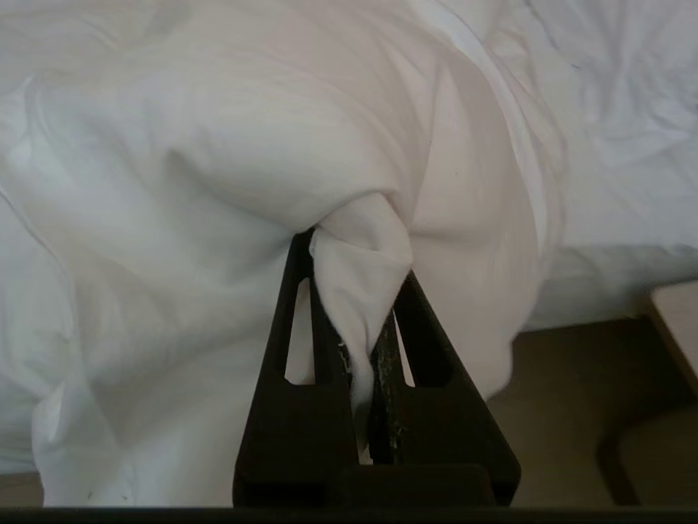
What depth does the camera see pixel x=619, y=152 at? 588 mm.
Between pixel x=599, y=445 and pixel x=18, y=30, what's closest to the camera? Pixel x=18, y=30.
Now determine: pixel x=696, y=453 or pixel x=603, y=135, which is farther from the camera? Pixel x=696, y=453.
depth from camera for pixel x=693, y=175 582 mm.
how far between pixel x=634, y=187 and pixel x=18, y=30 794 mm.
depth from camera for pixel x=634, y=187 579 mm.
Tell me the distance between pixel x=619, y=152 and pixel x=603, y=135. 29 mm.
